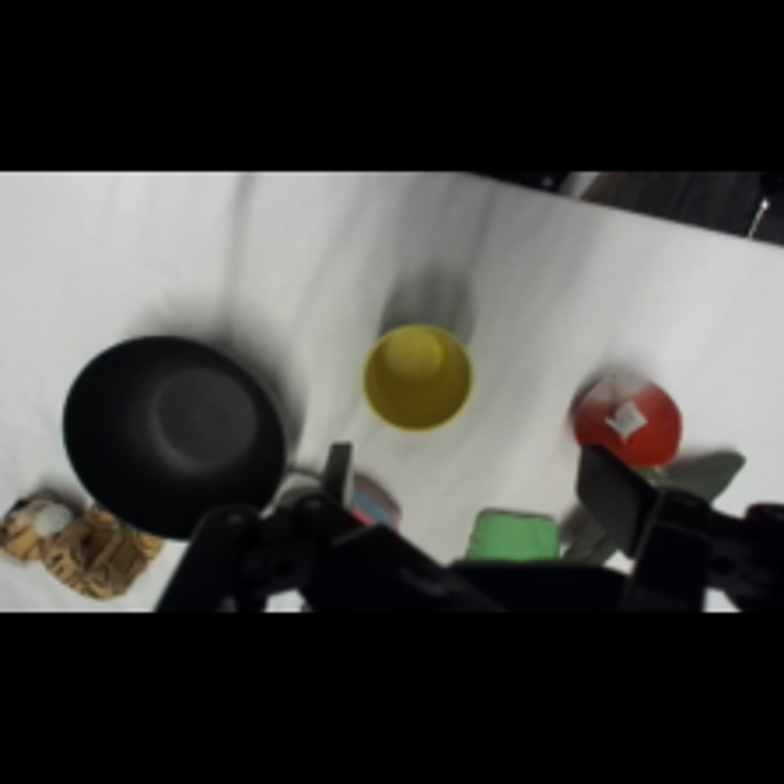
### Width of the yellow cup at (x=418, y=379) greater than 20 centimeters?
no

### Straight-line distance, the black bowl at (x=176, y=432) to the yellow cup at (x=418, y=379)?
roughly 22.9 centimeters

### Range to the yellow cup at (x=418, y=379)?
roughly 37.7 centimeters

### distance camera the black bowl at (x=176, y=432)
roughly 39.3 centimeters

